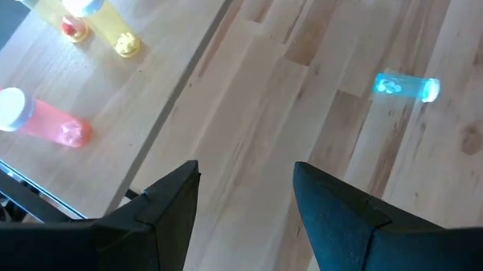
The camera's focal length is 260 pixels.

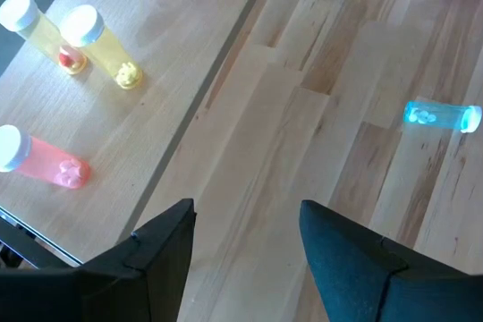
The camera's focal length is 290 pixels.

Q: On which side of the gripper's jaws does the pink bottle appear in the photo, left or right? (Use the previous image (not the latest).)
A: Left
